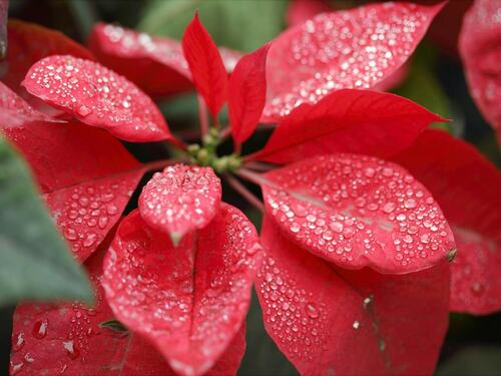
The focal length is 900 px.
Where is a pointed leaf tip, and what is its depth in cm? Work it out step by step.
Position in the image: (205, 65)
Edges: (195, 12), (218, 112)
Size in pixels = √((218 - 195)² + (112 - 12)²) = 103 px
Physical size ≈ 3.7 cm
Depth = focal length · physical size / size in pixels = 900 · 3.7 / 103 = 32.3 cm
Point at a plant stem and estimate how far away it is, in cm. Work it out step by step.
Position in the image: (244, 193)
Edges: (224, 174), (264, 210)
Size in pixels = √((264 - 224)² + (210 - 174)²) = 54 px
Physical size ≈ 2.1 cm
Depth = focal length · physical size / size in pixels = 900 · 2.1 / 54 = 35.0 cm
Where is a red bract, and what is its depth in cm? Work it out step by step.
Position in the image: (348, 127)
Edges: (247, 157), (442, 119)
Size in pixels = √((442 - 247)² + (157 - 119)²) = 199 px
Physical size ≈ 7.2 cm
Depth = focal length · physical size / size in pixels = 900 · 7.2 / 199 = 32.6 cm
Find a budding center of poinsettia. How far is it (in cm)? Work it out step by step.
Position in the image: (211, 153)
Edges: (193, 143), (238, 167)
Size in pixels = √((238 - 193)² + (167 - 143)²) = 51 px
Physical size ≈ 2.1 cm
Depth = focal length · physical size / size in pixels = 900 · 2.1 / 51 = 37.1 cm
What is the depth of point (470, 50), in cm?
36.8
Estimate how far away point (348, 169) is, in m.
0.328
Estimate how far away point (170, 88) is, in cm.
40.3
